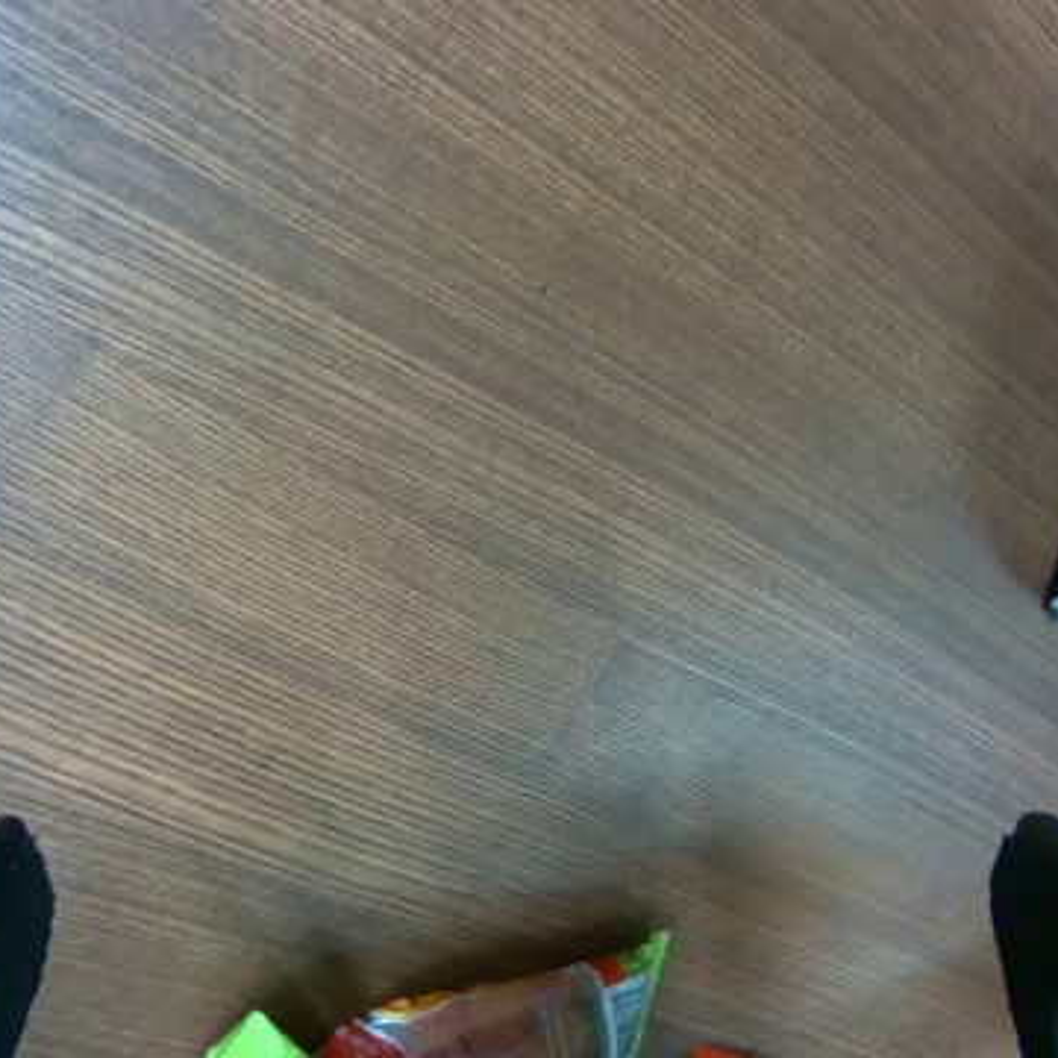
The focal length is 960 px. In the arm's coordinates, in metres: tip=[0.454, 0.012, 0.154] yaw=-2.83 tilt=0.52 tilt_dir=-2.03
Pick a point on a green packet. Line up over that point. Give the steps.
Green packet: pixel (565, 1012)
Spot straight below the gripper: (285, 605)
Error right in the image ≈ 0.075 m
Error up in the image ≈ -0.118 m
Image right, in the arm's axes = (cos(yaw), sin(yaw)) = (cos(-2.83), sin(-2.83)) = (-0.952, -0.307)
Image up, in the arm's axes = (-sin(yaw), cos(yaw)) = (0.307, -0.952)
Move = error right · image right + error up · image up = 0.075 · (-0.952, -0.307) + (-0.118) · (0.307, -0.952) = (-0.108, 0.089) m
Target = tip + move = (0.454, 0.012) + (-0.108, 0.089) = (0.346, 0.101) m
Distance to move = √((-0.108)² + 0.089²) = 0.140 m
Lined up already (within 0.02 m)? 0.140 ≥ 0.02, so no
